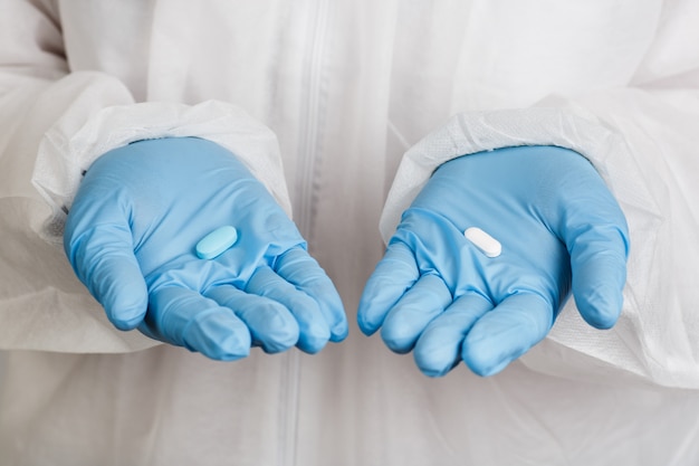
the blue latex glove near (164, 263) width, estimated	8.8 centimeters
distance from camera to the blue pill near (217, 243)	55.3 centimeters
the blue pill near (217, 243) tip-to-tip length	2.2 centimeters
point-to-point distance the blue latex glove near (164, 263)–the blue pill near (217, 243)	2.6 centimeters
